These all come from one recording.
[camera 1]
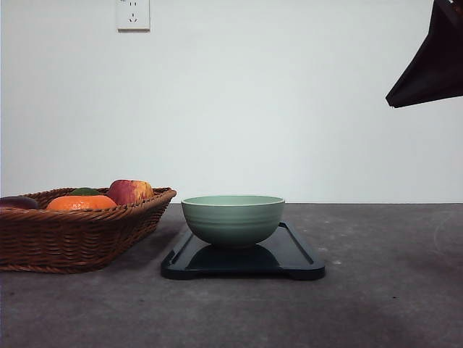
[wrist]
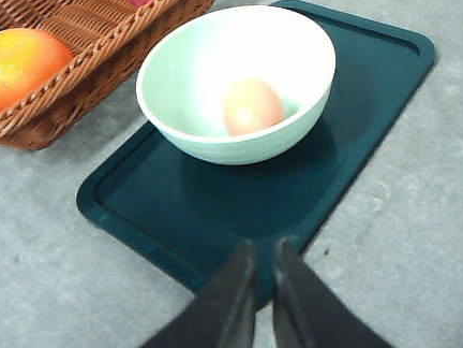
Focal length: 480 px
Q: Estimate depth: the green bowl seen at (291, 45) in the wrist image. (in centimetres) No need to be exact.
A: 36 centimeters from the camera.
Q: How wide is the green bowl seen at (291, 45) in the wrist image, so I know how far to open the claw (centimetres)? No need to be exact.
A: Just about 13 centimeters.
